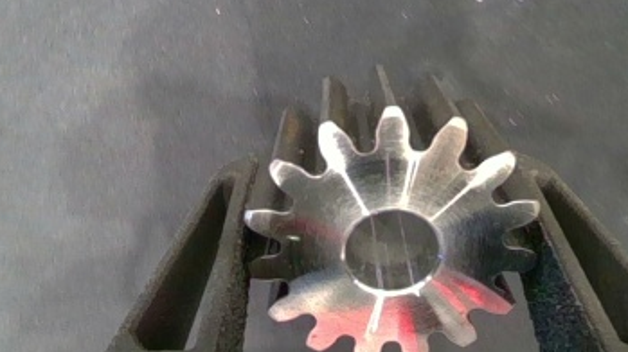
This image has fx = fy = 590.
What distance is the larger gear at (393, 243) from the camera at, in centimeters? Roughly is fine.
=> Around 10 centimeters.
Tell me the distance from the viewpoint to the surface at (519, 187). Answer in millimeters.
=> Depth: 97 millimeters.
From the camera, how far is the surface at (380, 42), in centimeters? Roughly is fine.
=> It's about 14 centimeters away.
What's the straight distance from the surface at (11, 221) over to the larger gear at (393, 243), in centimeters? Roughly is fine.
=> About 12 centimeters.
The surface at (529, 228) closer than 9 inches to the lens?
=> Yes
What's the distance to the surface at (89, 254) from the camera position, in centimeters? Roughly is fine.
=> That's 17 centimeters.
